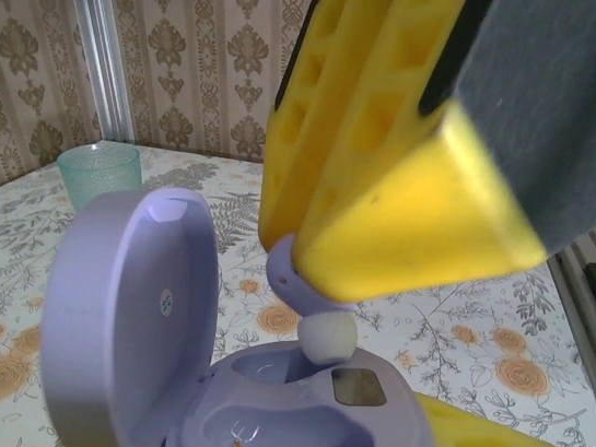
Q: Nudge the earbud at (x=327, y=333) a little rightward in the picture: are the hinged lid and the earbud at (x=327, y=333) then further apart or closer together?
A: Further apart
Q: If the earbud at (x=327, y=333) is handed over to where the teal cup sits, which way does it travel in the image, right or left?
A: Left
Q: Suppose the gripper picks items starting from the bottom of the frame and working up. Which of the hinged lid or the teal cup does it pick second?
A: The teal cup
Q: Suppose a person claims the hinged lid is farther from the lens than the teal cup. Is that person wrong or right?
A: Wrong
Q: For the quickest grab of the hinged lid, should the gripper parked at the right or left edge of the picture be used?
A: Left
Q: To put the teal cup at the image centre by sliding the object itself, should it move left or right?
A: Right
